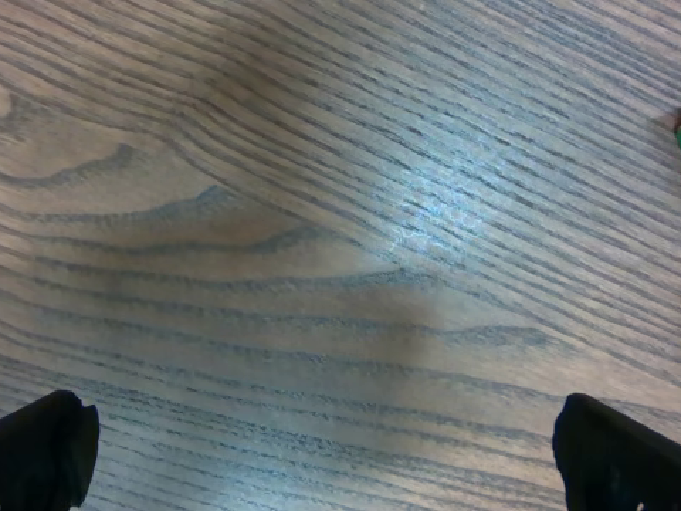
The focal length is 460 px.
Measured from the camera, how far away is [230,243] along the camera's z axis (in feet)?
0.476

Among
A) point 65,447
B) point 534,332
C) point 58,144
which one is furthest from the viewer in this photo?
point 534,332

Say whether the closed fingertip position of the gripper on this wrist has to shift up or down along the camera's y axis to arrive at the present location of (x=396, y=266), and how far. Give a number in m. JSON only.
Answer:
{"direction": "up", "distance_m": 0.030}

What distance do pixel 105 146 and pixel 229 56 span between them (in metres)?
0.047

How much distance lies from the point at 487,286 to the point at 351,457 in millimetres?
74

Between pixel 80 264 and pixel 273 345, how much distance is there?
0.067 m

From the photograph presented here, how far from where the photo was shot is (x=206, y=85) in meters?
0.138

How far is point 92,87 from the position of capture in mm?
135

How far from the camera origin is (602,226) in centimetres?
15.3

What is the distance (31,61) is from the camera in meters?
0.133

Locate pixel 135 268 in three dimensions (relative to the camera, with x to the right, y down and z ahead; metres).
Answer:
(-0.066, 0.004, 0.144)

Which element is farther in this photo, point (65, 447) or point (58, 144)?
point (58, 144)

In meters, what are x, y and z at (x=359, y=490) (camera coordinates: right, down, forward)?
(0.007, 0.082, 0.161)

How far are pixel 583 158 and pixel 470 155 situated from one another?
0.036 m

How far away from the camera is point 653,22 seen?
5.71 inches

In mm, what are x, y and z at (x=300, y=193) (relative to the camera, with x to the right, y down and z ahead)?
(-13, -19, 144)

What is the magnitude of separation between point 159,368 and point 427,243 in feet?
0.318

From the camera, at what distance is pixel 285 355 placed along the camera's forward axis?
0.152 m

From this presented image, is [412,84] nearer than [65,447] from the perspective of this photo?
No

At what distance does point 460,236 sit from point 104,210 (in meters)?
0.113

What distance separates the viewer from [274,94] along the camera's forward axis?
5.50 inches

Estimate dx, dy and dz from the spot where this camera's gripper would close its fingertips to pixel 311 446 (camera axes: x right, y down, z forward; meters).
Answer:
(-0.003, 0.031, 0.062)

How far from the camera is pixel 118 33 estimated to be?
13.4cm

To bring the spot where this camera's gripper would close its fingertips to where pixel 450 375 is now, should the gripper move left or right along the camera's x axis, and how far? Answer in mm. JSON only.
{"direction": "right", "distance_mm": 44}

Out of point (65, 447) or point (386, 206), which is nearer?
point (65, 447)

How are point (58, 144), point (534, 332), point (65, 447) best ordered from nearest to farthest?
1. point (65, 447)
2. point (58, 144)
3. point (534, 332)

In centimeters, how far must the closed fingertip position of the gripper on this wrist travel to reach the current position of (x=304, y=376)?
5.9
